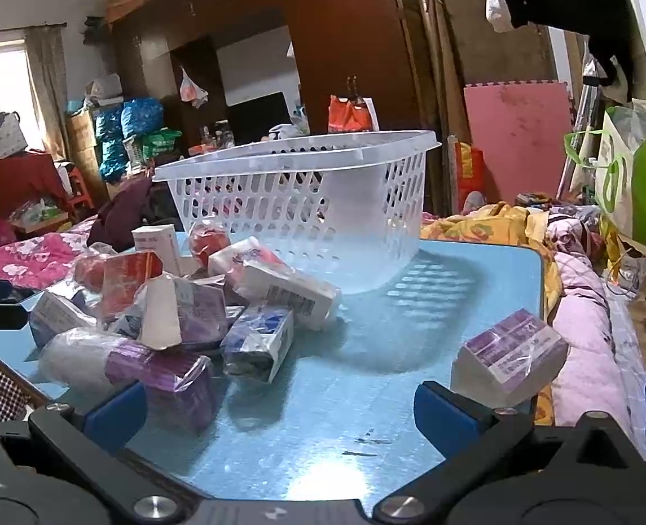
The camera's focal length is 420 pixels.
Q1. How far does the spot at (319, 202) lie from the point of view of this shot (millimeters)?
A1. 338 millimeters or so.

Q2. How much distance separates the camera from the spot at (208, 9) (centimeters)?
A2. 269.6 centimeters.

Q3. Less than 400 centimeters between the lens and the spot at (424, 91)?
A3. Yes

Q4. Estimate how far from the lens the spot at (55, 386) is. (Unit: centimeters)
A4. 26.3 centimeters, roughly.

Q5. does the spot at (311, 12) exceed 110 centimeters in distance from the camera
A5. Yes

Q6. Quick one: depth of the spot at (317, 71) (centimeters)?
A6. That's 254.1 centimeters.

